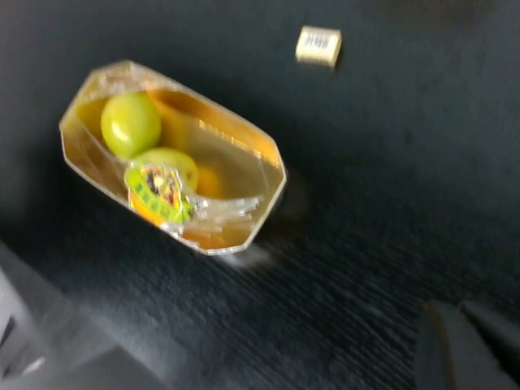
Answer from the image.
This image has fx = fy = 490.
What distance separates the tan-yellow eraser at pixel x=318, y=46 from the camera? No need to be exact.
41 cm

Would you mind estimating how wide the tan-yellow eraser at pixel x=318, y=46 is? No need to be exact.
4 cm

